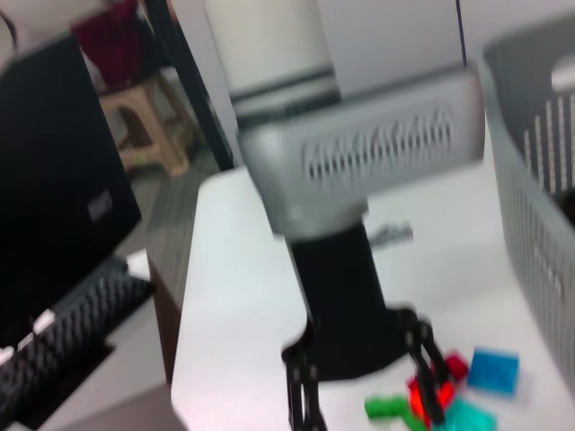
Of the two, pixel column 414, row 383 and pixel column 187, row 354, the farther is pixel column 187, row 354.
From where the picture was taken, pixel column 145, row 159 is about 2521 millimeters away.
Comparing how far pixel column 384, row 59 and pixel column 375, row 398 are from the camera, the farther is pixel column 384, row 59.
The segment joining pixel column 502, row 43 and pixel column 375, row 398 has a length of 285 millimeters.
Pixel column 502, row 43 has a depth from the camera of 413 millimeters.
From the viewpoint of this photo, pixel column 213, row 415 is 454 millimeters away.
